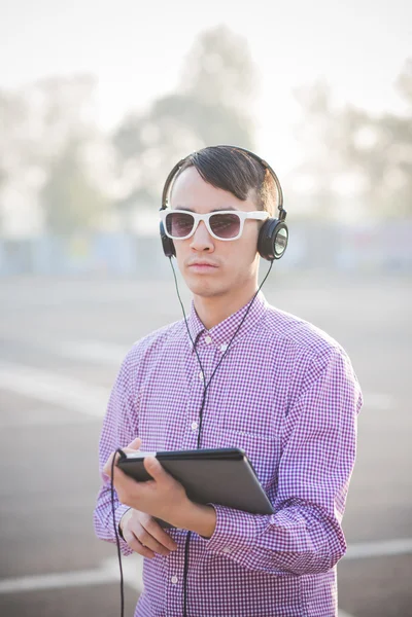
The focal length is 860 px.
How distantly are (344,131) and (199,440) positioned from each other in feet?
197

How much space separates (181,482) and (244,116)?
6288cm

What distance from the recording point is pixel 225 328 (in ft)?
7.41

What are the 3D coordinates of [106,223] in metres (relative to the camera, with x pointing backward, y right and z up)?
(-67.75, -7.86, 6.72)

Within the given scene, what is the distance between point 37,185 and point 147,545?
64682 millimetres

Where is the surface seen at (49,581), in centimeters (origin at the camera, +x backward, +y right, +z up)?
(-498, -91, -159)

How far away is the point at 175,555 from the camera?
6.99 ft

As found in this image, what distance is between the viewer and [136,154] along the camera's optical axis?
204ft

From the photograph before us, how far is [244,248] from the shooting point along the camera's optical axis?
2.28 m

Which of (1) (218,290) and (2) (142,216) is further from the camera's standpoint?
(2) (142,216)

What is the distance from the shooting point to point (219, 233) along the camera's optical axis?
7.25ft

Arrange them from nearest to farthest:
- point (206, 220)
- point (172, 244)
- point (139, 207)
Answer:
point (206, 220)
point (172, 244)
point (139, 207)

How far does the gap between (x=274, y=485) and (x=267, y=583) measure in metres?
0.24

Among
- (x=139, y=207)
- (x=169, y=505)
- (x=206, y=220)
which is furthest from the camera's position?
(x=139, y=207)

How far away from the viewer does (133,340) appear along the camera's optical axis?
57.3ft

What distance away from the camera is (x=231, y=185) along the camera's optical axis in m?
2.21

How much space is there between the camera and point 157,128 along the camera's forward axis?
62750 mm

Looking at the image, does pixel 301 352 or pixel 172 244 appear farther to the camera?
pixel 172 244

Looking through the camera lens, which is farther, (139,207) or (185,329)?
(139,207)

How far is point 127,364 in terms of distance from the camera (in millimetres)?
2406

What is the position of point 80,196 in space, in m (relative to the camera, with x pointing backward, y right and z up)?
(-64.81, -9.47, 8.45)

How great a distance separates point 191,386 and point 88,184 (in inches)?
2534

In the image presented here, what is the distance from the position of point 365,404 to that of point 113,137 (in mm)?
55994
